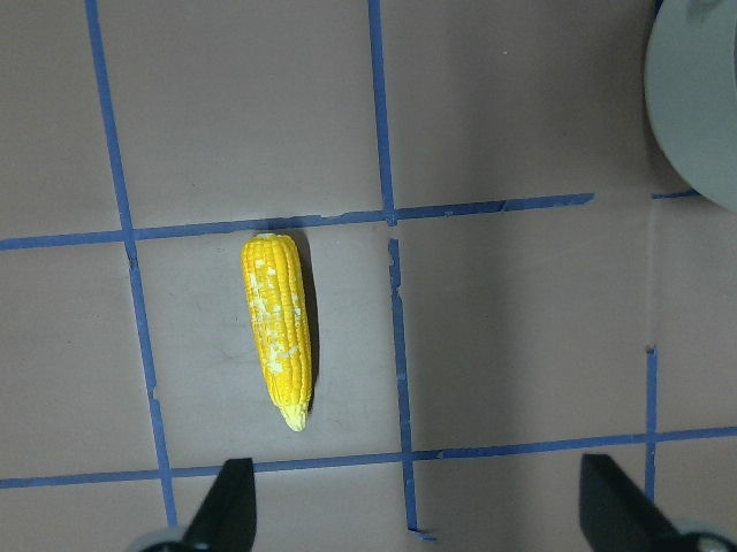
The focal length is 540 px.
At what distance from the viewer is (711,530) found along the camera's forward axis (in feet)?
1.760

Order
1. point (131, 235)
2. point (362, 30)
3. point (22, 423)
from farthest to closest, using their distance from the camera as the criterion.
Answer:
point (22, 423), point (131, 235), point (362, 30)

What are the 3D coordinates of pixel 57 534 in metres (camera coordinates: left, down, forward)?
(0.321, 0.260, 0.536)

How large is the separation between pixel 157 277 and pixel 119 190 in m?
0.083

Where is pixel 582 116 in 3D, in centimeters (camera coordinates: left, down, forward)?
(-17.4, -13.5, 46.0)

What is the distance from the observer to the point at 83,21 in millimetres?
440

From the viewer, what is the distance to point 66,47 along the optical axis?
0.444m

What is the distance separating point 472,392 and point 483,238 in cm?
14.7

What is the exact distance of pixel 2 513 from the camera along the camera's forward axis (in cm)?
53.1

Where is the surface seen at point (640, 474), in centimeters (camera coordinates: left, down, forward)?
(-25.8, 19.7, 52.8)

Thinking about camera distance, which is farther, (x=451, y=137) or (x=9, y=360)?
(x=9, y=360)

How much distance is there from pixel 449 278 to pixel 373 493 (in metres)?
0.226

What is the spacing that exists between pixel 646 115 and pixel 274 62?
31.9cm

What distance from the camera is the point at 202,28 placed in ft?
1.451

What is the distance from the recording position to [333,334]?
0.497 m

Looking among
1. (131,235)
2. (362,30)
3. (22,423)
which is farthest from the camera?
(22,423)

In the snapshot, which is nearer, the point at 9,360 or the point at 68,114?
the point at 68,114

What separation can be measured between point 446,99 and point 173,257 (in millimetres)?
276

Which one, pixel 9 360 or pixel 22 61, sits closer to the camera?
pixel 22 61

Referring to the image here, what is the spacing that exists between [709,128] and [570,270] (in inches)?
6.12

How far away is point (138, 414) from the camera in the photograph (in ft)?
1.675

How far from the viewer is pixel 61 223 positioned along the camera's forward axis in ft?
1.560

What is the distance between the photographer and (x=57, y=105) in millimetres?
454
